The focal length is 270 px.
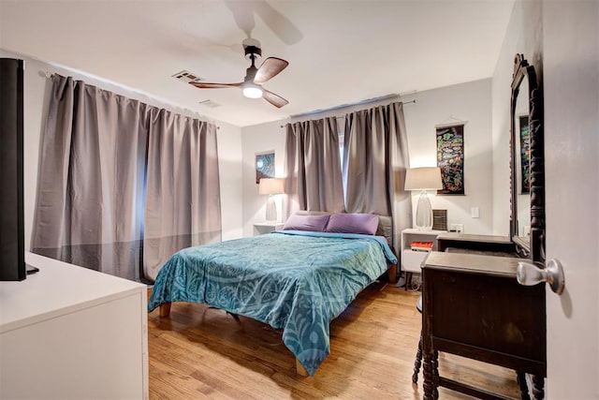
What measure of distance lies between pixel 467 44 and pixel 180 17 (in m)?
2.47

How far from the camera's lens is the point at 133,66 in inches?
111

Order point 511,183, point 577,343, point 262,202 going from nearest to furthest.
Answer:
point 577,343
point 511,183
point 262,202

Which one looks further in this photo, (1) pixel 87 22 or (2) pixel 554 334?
(1) pixel 87 22

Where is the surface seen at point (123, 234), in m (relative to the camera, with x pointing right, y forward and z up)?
(-2.16, 3.33, -0.42)

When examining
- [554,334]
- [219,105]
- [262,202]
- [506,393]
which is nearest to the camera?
[554,334]

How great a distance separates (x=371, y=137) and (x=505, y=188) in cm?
180

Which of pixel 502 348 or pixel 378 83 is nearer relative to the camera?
pixel 502 348

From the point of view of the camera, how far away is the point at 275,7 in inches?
77.9

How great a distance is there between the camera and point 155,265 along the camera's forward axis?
364 centimetres

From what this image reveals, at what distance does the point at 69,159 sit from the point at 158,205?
1.09 meters

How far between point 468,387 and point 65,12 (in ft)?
11.5

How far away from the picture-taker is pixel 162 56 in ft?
8.68

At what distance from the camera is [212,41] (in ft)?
7.82

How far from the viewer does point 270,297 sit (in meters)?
1.87

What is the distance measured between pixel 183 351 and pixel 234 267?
2.27 ft

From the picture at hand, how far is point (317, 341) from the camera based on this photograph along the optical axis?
162 centimetres

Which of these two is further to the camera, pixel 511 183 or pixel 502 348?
pixel 511 183

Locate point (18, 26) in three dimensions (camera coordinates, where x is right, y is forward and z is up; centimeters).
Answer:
(-229, 221, 141)

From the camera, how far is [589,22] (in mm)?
443

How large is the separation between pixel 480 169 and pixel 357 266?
79.4 inches

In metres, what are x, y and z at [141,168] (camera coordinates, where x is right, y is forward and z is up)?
(-2.10, 3.62, 0.42)

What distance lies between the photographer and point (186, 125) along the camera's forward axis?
4.14 m
